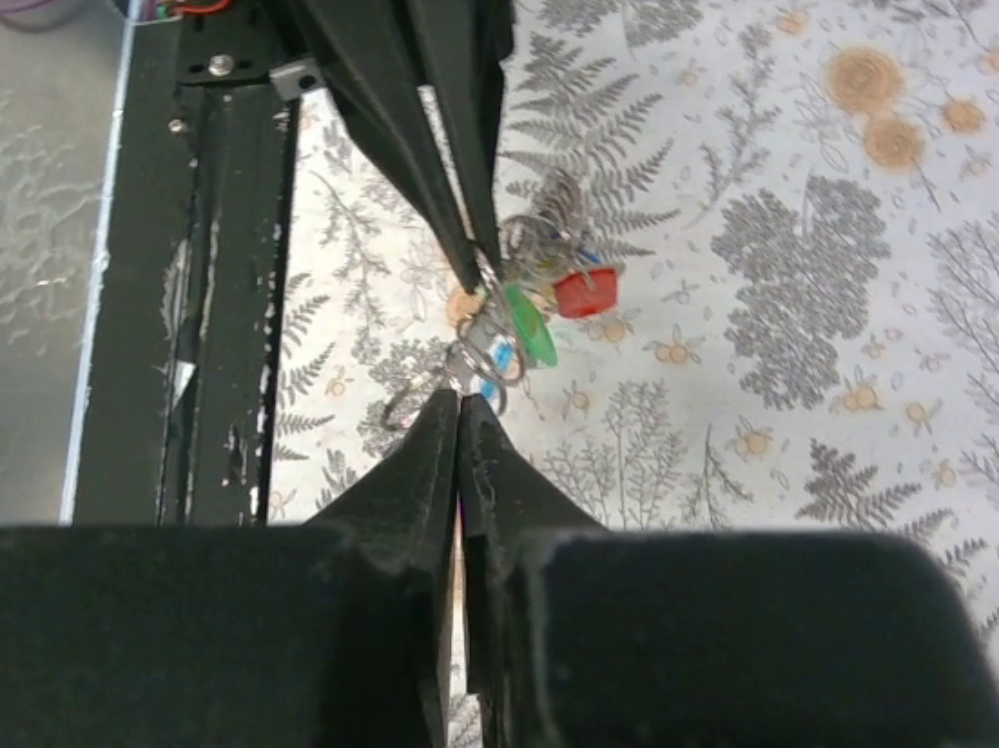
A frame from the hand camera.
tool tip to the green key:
0.058m
